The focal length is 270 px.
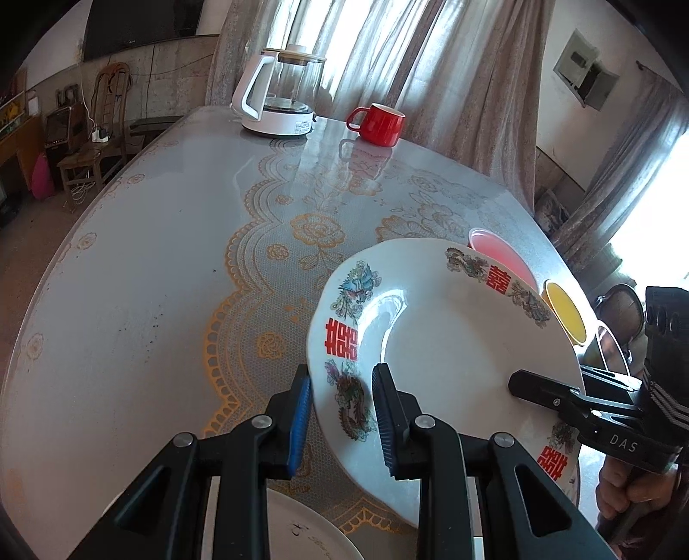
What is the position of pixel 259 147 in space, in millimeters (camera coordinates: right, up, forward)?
(-130, 241, 353)

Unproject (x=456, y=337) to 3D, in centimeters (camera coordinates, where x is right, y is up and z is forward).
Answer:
(7.9, -2.6, 17.1)

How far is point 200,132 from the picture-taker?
13.77 inches

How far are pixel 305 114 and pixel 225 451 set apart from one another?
1.565 ft

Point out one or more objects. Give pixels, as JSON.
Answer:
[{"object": "wooden chair", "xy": [91, 146]}]

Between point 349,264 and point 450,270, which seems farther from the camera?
point 450,270

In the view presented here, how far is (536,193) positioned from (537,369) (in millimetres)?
2816

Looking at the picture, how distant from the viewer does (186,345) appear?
0.156 m

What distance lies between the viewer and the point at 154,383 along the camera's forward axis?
5.24 inches

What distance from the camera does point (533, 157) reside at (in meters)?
1.329

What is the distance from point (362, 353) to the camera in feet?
0.466

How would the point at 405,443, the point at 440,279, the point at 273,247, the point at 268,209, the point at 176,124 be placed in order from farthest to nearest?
the point at 176,124, the point at 268,209, the point at 273,247, the point at 440,279, the point at 405,443

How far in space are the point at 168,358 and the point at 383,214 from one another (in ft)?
0.942

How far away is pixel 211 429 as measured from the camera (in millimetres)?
131

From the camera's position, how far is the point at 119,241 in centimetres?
18.1

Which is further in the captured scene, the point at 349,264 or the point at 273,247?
the point at 273,247

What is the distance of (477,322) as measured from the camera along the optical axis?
0.181 meters

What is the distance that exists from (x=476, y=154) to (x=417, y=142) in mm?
399
